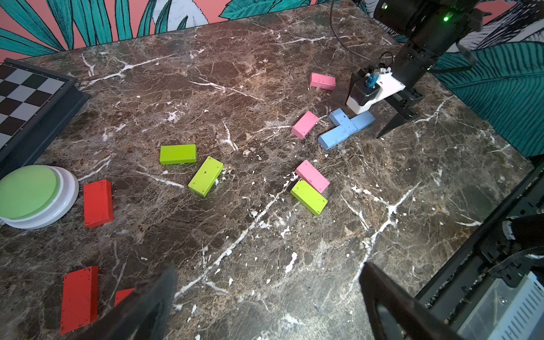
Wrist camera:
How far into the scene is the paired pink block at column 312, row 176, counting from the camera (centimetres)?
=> 35 centimetres
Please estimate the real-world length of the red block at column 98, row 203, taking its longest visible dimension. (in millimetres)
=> 63 millimetres
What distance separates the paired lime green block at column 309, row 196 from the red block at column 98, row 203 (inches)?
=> 13 inches
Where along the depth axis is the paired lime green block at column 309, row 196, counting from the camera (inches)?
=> 13 inches
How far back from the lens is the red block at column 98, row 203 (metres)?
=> 0.28 metres
